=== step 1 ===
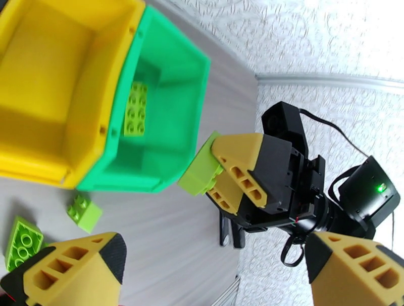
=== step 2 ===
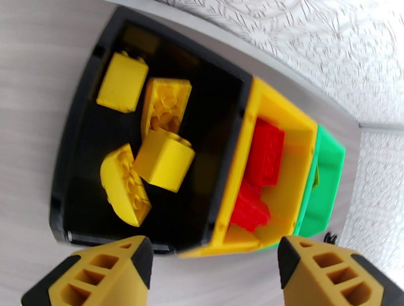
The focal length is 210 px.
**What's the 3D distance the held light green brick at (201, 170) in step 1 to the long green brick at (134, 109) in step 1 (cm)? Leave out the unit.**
12.3

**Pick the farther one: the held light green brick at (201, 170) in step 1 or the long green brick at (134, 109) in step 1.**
long green brick

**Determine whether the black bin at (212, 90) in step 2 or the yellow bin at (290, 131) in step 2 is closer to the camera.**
black bin

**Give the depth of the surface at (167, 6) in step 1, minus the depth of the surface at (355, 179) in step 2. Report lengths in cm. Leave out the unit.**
-34.4

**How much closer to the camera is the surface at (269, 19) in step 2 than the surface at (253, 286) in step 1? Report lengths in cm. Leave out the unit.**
48.8

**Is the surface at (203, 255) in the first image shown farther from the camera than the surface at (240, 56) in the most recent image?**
yes

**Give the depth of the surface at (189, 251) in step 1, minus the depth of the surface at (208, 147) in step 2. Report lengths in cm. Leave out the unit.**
23.1

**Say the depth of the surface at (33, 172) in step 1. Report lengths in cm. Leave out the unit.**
12.1

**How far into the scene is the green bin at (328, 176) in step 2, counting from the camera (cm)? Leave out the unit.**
30.7

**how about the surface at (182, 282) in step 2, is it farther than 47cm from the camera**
no

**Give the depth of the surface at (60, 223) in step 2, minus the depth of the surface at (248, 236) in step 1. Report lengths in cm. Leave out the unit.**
-61.8

